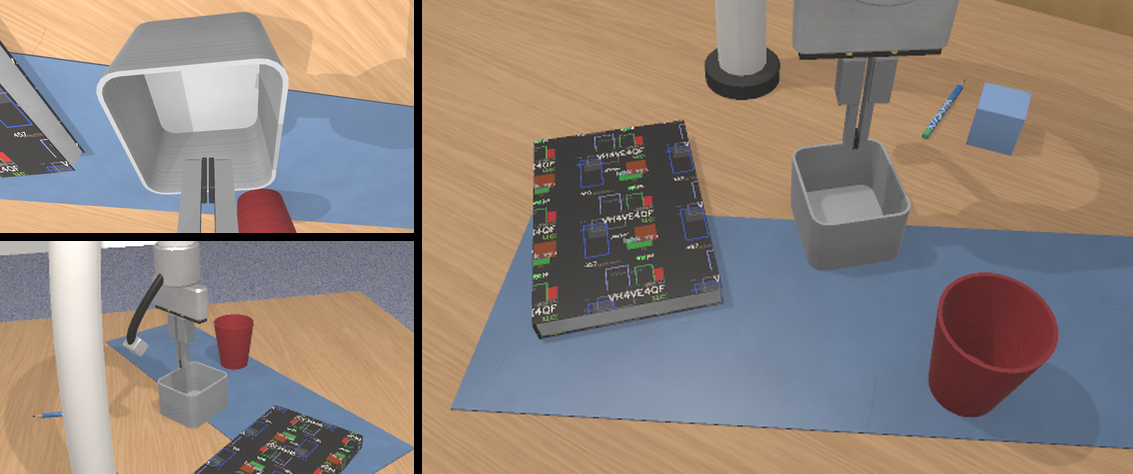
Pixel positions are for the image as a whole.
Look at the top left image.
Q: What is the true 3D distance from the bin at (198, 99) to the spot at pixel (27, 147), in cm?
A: approx 14.6 cm
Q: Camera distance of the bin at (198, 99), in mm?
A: 181 mm or so.
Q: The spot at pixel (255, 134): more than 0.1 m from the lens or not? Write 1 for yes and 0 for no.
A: 1
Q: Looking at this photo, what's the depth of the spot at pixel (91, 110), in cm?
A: Roughly 19.3 cm from the viewpoint.
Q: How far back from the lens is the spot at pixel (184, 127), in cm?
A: Looks like 20.1 cm.
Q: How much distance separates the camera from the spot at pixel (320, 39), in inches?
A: It's roughly 6.0 in from the lens.
